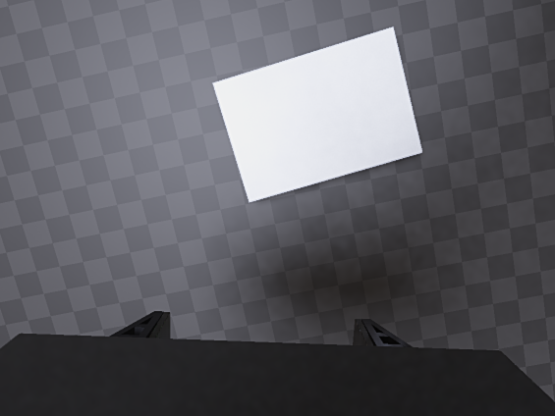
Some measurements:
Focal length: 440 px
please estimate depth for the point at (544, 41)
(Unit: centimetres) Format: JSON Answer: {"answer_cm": 26.2}
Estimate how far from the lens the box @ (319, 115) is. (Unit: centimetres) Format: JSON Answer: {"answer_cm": 24.8}
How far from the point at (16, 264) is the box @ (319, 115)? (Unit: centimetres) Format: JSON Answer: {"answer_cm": 22.1}
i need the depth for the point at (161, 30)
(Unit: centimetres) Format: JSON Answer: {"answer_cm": 26.5}
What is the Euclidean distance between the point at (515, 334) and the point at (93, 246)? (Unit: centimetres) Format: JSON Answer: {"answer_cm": 28.5}
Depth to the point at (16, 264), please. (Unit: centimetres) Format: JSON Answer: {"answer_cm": 28.9}
